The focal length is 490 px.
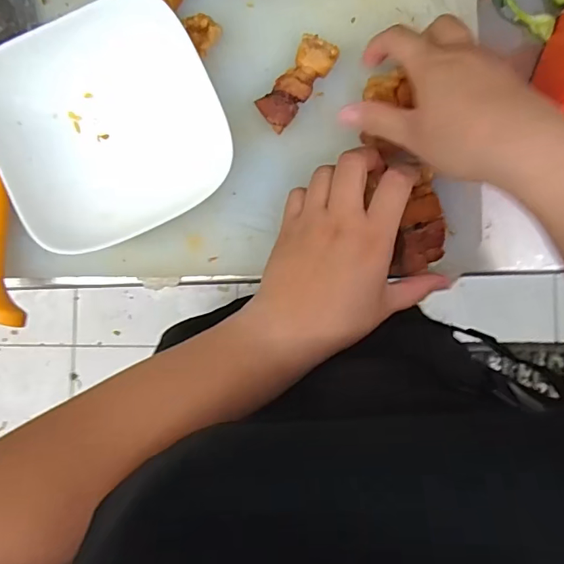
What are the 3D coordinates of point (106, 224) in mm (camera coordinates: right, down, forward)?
(-123, -40, 337)

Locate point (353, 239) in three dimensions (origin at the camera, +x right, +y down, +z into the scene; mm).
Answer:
(43, -26, 296)

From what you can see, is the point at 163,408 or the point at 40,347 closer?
the point at 163,408

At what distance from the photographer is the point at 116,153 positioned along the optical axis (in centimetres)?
34.3

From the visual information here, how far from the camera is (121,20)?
1.013ft

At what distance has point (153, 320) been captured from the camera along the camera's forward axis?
4.070 ft

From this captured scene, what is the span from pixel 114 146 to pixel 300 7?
174mm

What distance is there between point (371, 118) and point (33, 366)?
116.5cm

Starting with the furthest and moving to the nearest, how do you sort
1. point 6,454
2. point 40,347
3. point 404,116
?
point 40,347
point 404,116
point 6,454

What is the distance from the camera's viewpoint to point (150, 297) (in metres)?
1.23

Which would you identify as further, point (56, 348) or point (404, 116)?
point (56, 348)

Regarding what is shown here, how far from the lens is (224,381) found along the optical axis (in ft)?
0.89

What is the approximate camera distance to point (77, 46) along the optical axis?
1.052 ft

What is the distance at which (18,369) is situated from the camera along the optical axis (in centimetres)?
120.4

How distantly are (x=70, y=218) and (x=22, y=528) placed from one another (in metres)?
0.19

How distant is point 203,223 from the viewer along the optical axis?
361mm

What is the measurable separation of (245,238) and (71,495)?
19.5 cm

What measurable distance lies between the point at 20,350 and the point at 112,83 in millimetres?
1056

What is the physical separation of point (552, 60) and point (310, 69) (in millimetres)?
194

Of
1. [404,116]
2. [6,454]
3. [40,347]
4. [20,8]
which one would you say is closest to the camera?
[6,454]

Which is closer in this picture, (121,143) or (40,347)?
(121,143)

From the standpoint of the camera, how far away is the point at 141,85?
1.081 feet

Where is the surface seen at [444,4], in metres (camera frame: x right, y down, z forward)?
(0.122, -0.209, 0.356)
